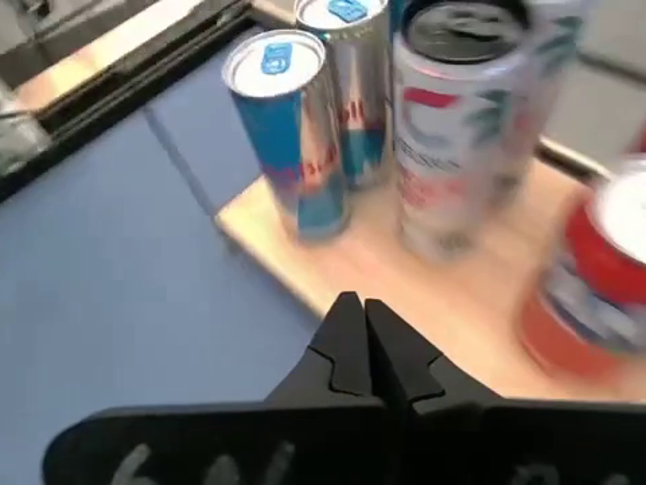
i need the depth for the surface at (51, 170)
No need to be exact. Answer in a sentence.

I'd estimate 19 inches.

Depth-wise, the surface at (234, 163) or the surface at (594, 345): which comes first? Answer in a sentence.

I'd say the surface at (594, 345).

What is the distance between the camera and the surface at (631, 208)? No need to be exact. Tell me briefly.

About 6 inches.

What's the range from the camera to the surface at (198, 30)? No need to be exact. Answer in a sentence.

The camera is 21 inches from the surface at (198, 30).

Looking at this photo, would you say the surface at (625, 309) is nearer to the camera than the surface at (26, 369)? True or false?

true

